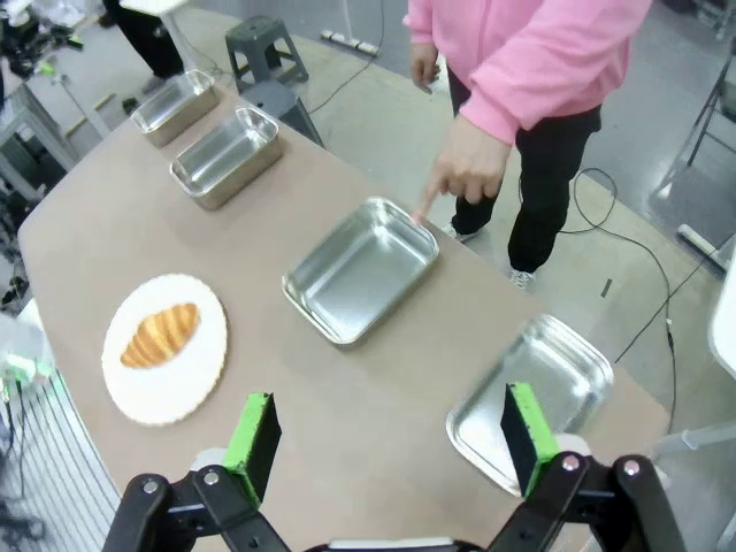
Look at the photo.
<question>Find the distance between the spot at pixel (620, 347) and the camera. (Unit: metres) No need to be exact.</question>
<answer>1.32 metres</answer>
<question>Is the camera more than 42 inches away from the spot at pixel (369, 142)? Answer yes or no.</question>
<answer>yes</answer>
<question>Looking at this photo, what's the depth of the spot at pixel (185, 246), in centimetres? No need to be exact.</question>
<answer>63 centimetres</answer>
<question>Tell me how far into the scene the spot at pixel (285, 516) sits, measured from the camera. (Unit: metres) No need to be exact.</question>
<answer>0.44 metres</answer>
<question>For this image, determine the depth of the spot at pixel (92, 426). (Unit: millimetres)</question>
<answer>516 millimetres</answer>
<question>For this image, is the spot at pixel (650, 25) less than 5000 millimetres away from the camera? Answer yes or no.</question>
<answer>yes</answer>
